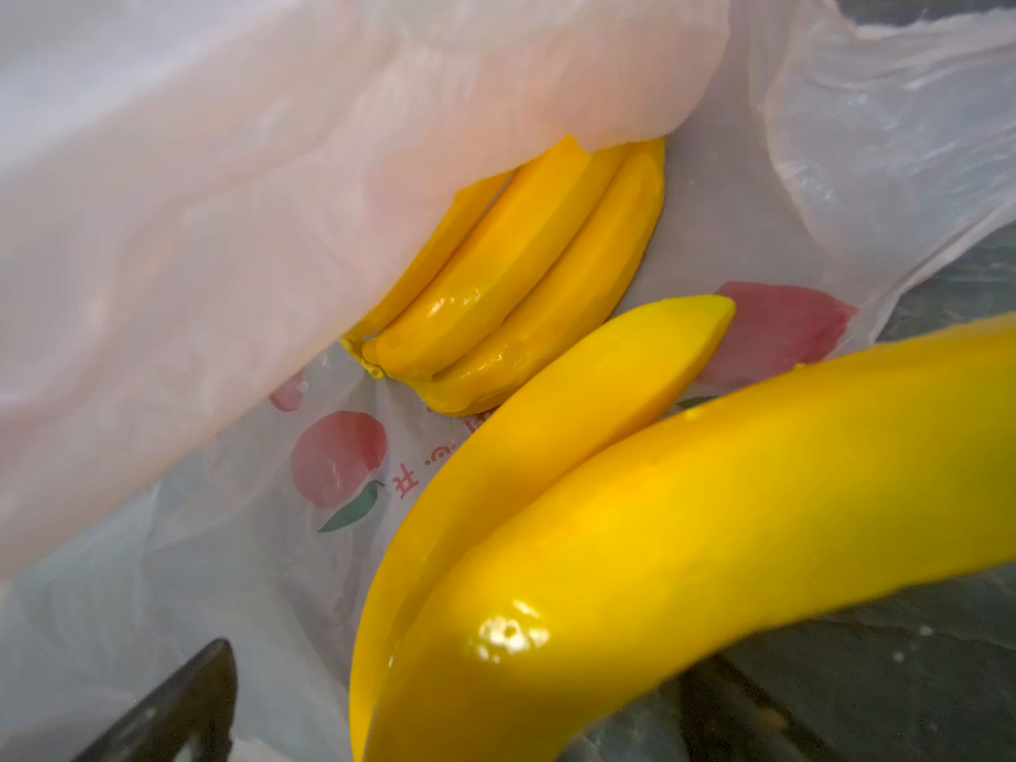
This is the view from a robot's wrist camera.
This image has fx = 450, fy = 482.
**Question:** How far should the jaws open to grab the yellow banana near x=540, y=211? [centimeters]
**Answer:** about 3.0 centimeters

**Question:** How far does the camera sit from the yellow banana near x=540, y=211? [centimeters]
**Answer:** about 15.9 centimeters

